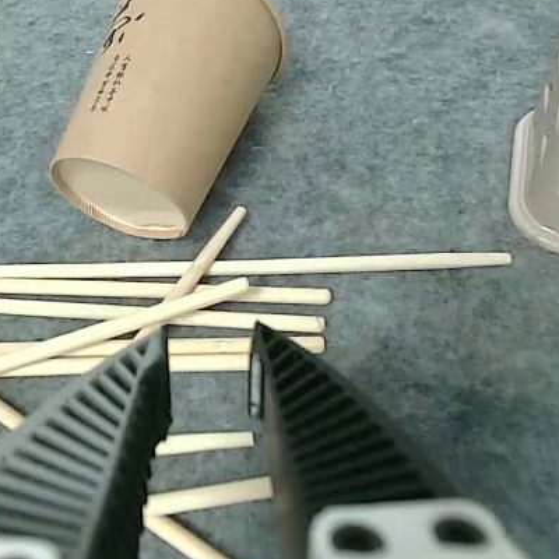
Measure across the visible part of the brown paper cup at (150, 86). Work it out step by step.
Real span ≈ 5.5 cm
Endpoints: (94, 64), (244, 123)
Span in pixels = √((244 - 94)² + (123 - 64)²) = 161 px
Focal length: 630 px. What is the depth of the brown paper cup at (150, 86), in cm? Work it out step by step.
Depth = focal length × real span / span in pixels = 630 × 5.5 / 161 = 21.5 cm
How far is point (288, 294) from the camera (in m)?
0.210
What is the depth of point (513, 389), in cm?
19.1
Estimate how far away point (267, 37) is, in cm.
22.2
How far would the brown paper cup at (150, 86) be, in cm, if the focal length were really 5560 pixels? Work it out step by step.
Depth = focal length × real span / span in pixels = 5560 × 5.5 / 161 = 189.9 cm
